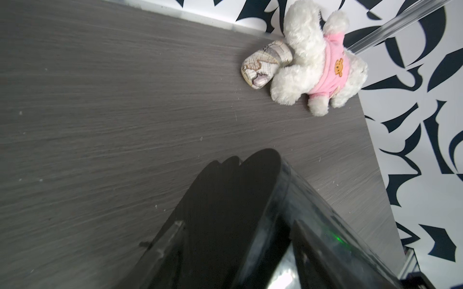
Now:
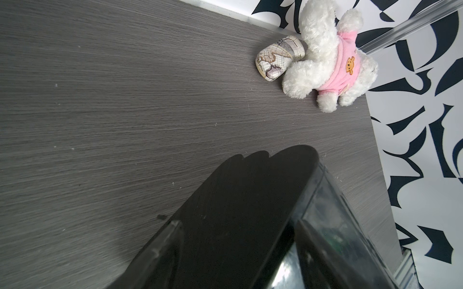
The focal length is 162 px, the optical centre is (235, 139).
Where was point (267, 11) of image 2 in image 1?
[251, 16]
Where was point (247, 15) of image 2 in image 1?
[231, 22]
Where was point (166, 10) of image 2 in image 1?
[142, 24]
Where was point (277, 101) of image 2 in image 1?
[266, 108]
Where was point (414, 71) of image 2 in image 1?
[404, 68]
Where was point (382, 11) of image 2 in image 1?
[368, 11]
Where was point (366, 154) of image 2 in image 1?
[361, 154]
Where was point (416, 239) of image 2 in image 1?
[418, 238]
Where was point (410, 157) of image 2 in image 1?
[407, 155]
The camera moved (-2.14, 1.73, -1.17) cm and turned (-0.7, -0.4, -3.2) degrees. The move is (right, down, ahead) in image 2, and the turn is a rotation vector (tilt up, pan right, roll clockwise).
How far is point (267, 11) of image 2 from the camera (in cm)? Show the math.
Same point in image 1: (251, 16)
Lens distortion: small, but non-square pixels can throw off triangulation
Estimated depth ~ 39.6 cm
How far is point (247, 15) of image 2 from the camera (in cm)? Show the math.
Same point in image 1: (231, 22)
Lens distortion: small, but non-square pixels can throw off triangulation
Estimated depth ~ 38.5 cm
